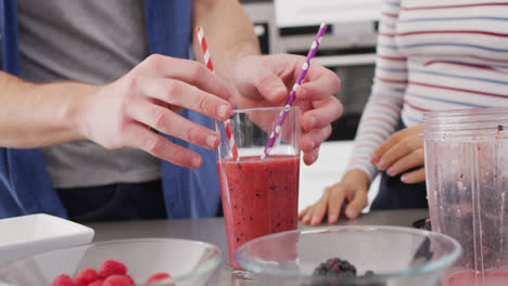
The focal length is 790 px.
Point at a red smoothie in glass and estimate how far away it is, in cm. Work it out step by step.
Pixel: (258, 197)
Edge pixels: (229, 259), (279, 155)
Size in pixels = √((279 − 229)² + (259 − 155)²) = 115 px
Physical size ≈ 11.1 cm
Distance from the camera = focal length × physical size / size in pixels = 790 × 11.1 / 115 = 76.3 cm
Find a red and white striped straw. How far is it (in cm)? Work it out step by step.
Pixel: (213, 70)
Edge pixels: (198, 27), (237, 159)
Size in pixels = √((237 − 198)² + (159 − 27)²) = 138 px
Physical size ≈ 13.3 cm
Distance from the camera = focal length × physical size / size in pixels = 790 × 13.3 / 138 = 76.1 cm
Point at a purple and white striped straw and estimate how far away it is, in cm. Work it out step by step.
Pixel: (294, 90)
Edge pixels: (263, 158), (325, 24)
Size in pixels = √((325 − 263)² + (158 − 24)²) = 148 px
Physical size ≈ 14.3 cm
Distance from the camera = focal length × physical size / size in pixels = 790 × 14.3 / 148 = 76.3 cm
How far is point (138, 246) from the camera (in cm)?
67.0
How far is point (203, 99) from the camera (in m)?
0.732
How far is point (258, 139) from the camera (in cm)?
76.1
